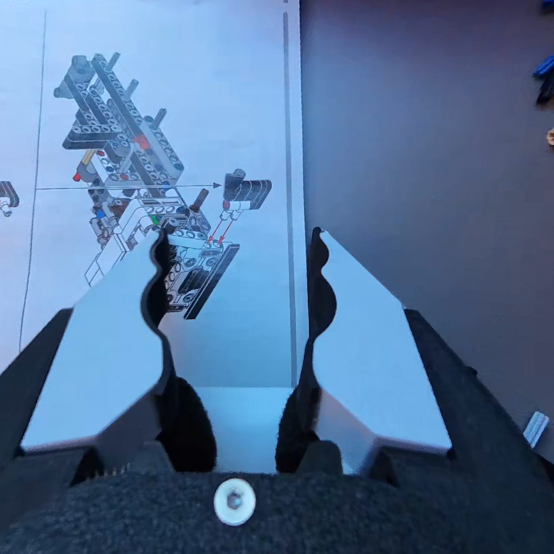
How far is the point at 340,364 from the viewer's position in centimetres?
7.9

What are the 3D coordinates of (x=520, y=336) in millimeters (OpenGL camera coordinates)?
(103, -25, -159)

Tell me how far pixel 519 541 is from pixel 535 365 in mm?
126

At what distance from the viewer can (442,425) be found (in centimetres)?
6.9

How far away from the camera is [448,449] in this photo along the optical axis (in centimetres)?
6.5

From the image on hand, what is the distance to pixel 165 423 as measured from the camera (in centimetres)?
7.3

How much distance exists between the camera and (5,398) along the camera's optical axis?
0.06 m

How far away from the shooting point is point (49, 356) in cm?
7.3

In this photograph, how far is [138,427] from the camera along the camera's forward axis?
0.07 metres

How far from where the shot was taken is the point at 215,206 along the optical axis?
15.2 cm

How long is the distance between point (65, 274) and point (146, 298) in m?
0.08

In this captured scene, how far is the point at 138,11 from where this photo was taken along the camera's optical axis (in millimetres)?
159

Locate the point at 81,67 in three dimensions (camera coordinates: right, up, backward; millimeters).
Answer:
(-98, 104, -153)

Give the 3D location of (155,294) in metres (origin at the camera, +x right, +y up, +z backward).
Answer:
(-0.037, -0.005, -0.098)
